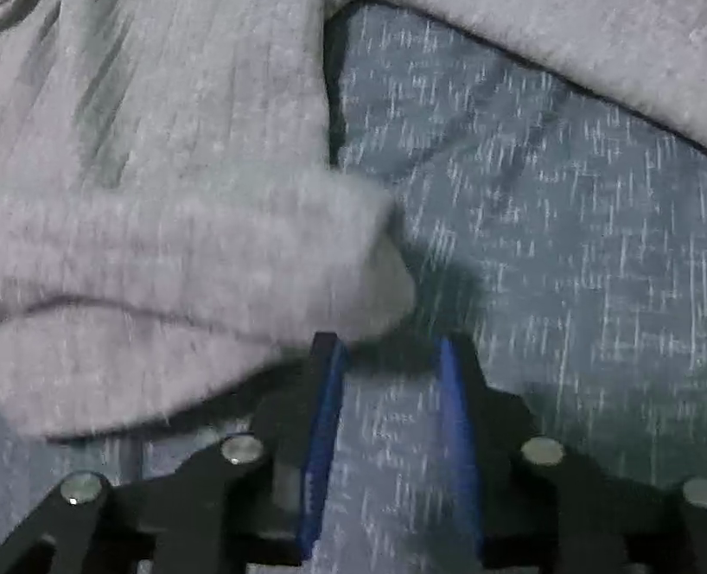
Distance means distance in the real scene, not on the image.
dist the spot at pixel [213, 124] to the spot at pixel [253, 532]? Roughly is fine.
Approximately 206 mm

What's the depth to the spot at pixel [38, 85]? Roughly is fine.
Approximately 307 mm

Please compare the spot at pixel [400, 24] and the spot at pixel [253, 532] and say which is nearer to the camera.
The spot at pixel [253, 532]

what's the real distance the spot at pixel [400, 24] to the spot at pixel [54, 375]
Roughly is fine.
Approximately 234 mm

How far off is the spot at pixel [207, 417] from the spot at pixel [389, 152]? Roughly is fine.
Approximately 134 mm

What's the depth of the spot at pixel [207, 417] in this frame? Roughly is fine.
Approximately 209 mm

